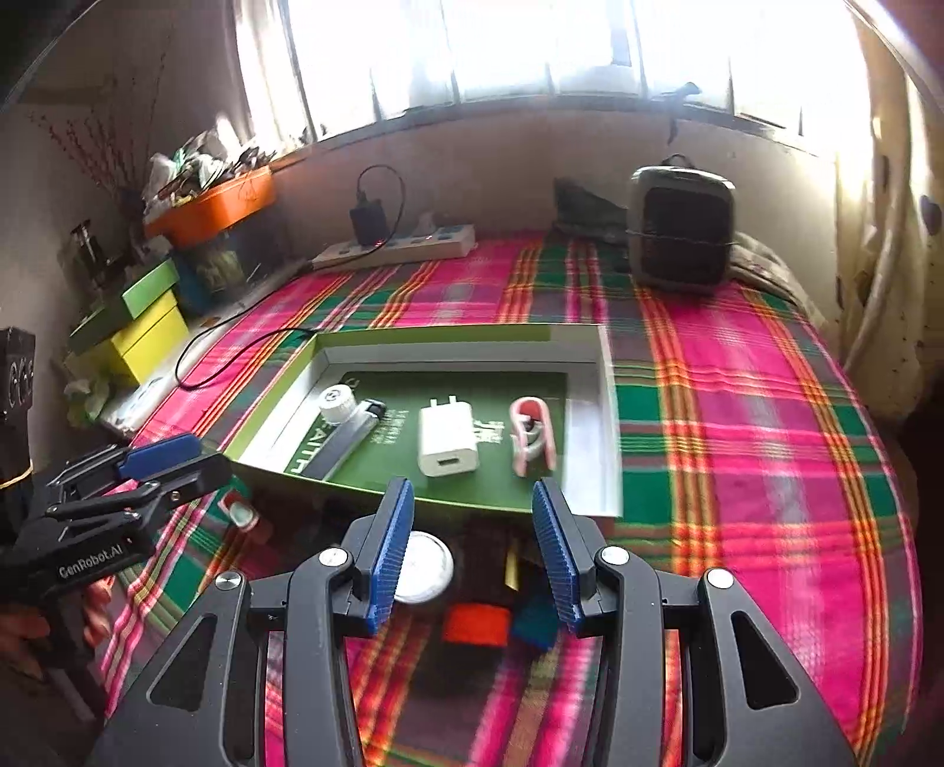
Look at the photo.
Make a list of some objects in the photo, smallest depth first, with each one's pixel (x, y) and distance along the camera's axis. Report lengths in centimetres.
- white round lid: [427, 570], 14.2 cm
- white charger adapter: [448, 445], 20.3 cm
- white bottle cap: [336, 403], 25.0 cm
- green cardboard box: [569, 367], 26.4 cm
- black portable speaker: [681, 220], 28.3 cm
- orange plastic basket: [193, 223], 43.4 cm
- white power strip: [454, 242], 46.0 cm

